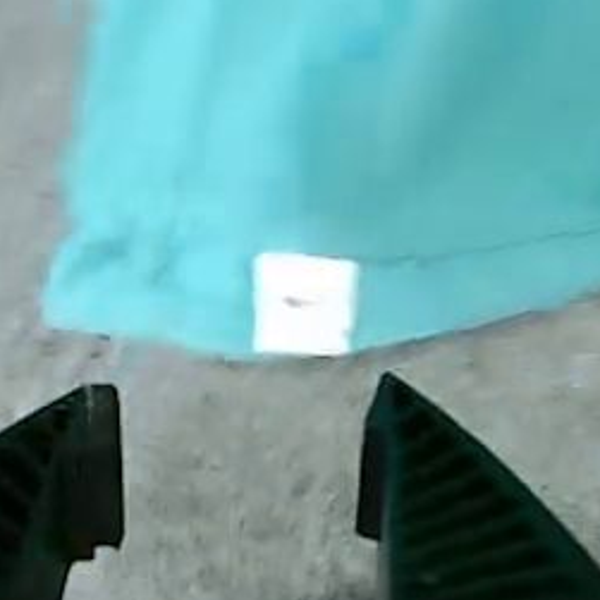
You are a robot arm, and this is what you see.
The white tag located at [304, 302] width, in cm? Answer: 1.7
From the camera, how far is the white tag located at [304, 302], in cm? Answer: 19.2
